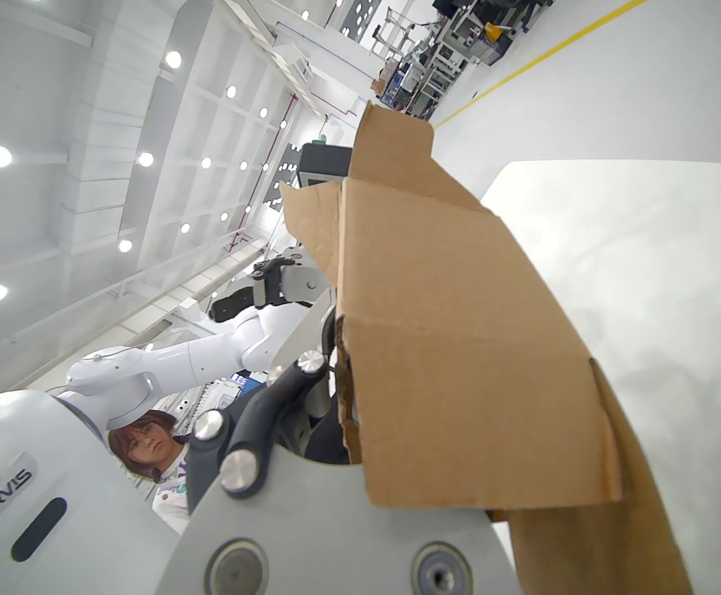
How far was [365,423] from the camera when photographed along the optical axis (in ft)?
0.172

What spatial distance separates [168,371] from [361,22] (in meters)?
6.866

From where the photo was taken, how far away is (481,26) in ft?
7.975

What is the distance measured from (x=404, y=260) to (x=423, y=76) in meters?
4.422

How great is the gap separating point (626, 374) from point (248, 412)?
0.275m

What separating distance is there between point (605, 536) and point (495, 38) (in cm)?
378.3

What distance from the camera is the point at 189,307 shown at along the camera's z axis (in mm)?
5348

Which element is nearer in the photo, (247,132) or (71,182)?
(71,182)

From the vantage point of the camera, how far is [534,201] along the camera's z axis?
0.395 metres

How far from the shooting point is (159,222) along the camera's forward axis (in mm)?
4806

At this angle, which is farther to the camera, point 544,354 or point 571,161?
point 571,161

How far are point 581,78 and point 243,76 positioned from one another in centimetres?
548.0

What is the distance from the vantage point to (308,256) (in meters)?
0.257

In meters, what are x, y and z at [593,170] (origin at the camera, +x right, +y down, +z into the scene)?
(0.301, -0.139, 0.316)

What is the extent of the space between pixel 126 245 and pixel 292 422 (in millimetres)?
5804

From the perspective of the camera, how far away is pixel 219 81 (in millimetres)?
4385

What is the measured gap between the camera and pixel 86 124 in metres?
3.014

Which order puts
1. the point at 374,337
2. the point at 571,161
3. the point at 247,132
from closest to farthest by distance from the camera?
the point at 374,337 → the point at 571,161 → the point at 247,132

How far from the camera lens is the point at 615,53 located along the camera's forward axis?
1192 mm

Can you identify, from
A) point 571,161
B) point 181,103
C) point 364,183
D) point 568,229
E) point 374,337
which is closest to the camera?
point 374,337

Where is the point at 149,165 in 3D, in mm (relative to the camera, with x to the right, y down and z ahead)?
(-3298, -1855, 4131)

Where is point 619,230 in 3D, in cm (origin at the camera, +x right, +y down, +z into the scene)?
(26.8, -5.2, 25.2)

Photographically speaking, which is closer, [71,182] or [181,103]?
[71,182]
